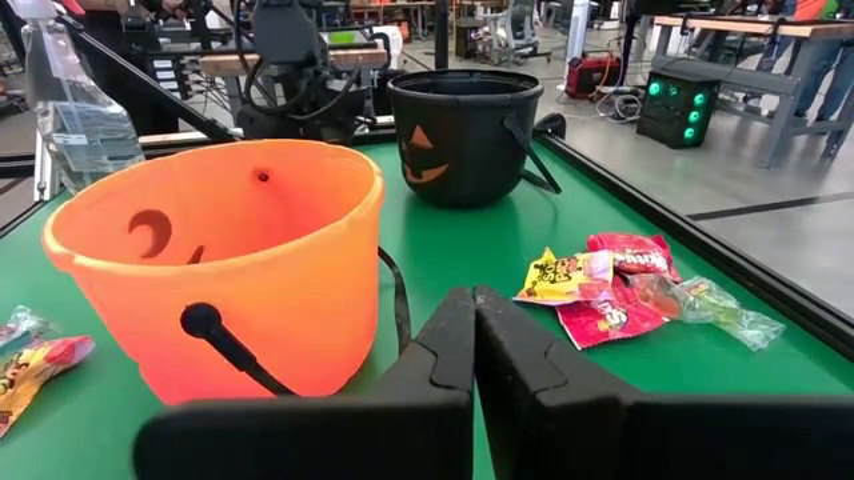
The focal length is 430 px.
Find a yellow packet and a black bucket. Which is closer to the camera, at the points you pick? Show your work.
Yellow packet: at (570, 279), depth ≈ 35.1 cm
Black bucket: at (463, 108), depth ≈ 43.9 cm
Compare the depths: 35.1 < 43.9
Answer: yellow packet
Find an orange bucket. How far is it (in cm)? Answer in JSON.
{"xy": [256, 211], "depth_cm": 33.9}
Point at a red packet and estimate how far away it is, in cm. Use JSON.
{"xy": [642, 252], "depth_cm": 39.7}
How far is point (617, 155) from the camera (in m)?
3.22
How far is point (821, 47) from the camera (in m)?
2.63
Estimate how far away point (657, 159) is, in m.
3.14
